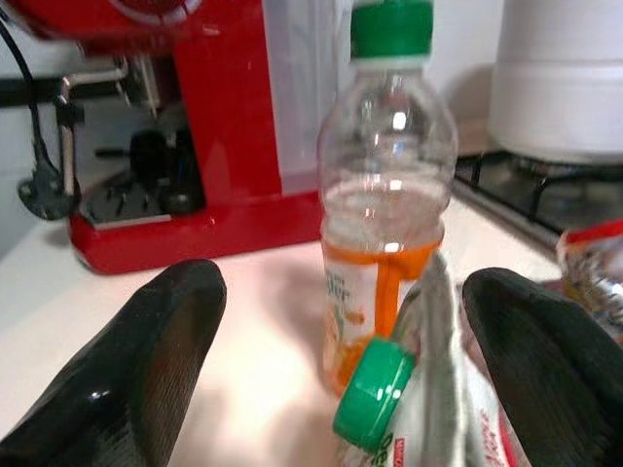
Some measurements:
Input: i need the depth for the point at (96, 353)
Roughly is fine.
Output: 6 centimeters
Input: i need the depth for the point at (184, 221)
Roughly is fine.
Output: 33 centimeters
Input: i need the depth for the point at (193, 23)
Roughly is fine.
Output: 26 centimeters
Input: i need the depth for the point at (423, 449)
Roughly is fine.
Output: 8 centimeters
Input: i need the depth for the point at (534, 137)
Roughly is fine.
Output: 39 centimeters
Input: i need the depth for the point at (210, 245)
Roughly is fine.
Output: 34 centimeters
